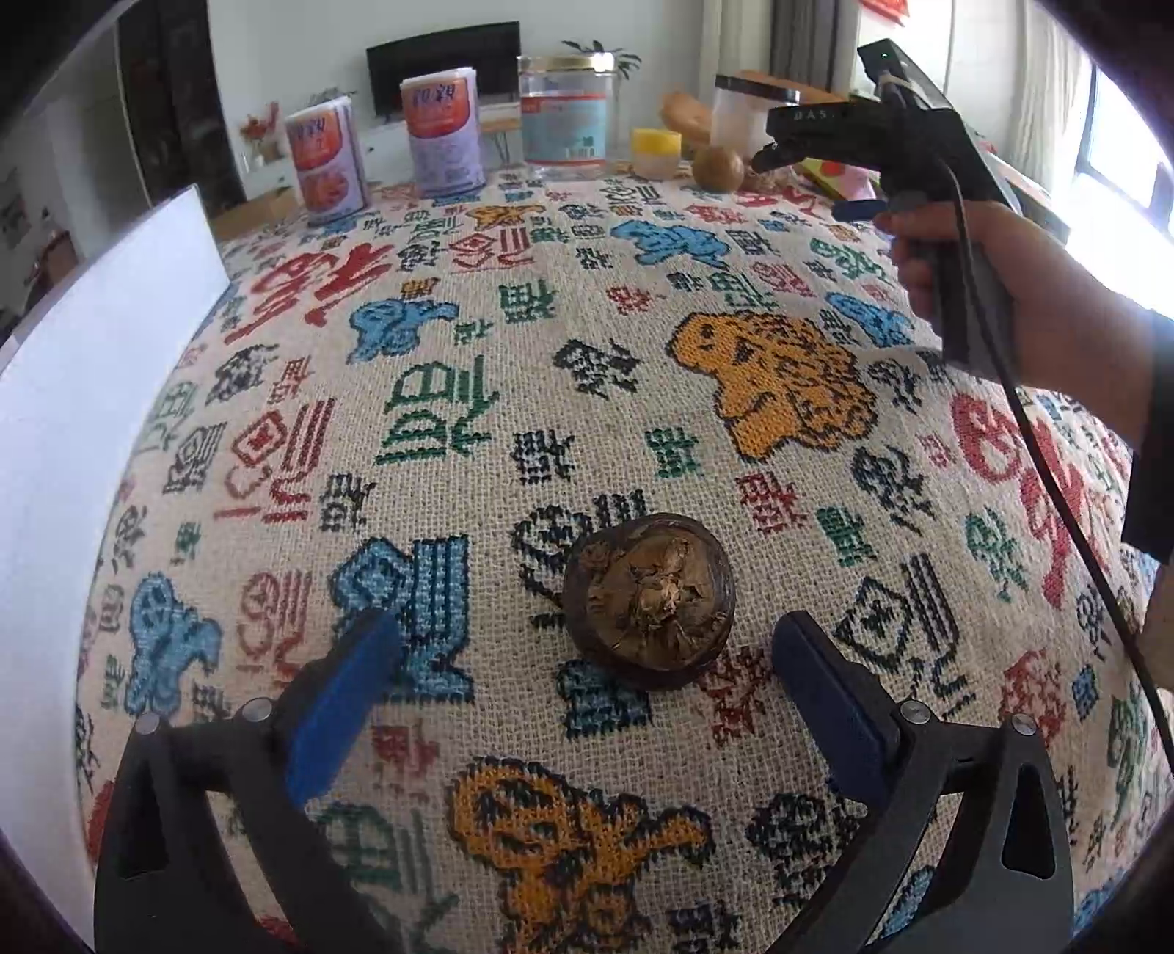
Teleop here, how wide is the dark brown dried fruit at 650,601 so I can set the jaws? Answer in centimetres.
4cm
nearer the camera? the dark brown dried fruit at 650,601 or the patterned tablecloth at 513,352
The dark brown dried fruit
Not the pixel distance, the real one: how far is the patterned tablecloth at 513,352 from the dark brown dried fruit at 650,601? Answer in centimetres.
13cm
